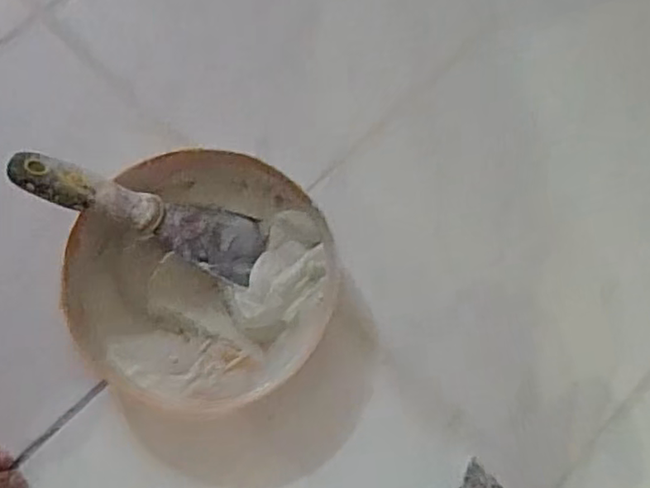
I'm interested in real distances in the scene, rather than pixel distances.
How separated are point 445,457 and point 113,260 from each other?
0.956ft

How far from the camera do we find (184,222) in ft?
1.606

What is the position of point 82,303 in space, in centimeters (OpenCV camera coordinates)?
(-18.4, 4.6, 47.6)

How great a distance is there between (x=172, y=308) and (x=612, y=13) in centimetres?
50.5

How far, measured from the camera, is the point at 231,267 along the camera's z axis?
493 mm

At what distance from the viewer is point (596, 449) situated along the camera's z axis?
1.611 feet

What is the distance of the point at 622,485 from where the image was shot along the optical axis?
0.486m

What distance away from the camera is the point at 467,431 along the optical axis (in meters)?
0.479

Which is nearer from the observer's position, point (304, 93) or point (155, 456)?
point (155, 456)

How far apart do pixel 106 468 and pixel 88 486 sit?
1.8 cm

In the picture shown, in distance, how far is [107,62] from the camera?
58.0cm

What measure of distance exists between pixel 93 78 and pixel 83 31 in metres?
0.049

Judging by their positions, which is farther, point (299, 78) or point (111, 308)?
point (299, 78)

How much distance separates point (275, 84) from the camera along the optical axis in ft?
1.912

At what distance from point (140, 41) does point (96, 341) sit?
0.934 feet

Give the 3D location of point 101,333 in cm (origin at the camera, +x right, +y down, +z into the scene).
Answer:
(-17.1, 6.9, 47.9)

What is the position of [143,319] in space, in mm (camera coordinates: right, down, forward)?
(-140, 58, 484)

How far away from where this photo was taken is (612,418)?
0.495 m

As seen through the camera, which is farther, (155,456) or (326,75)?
(326,75)

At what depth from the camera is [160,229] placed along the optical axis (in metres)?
0.479

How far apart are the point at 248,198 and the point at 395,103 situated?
16.9cm
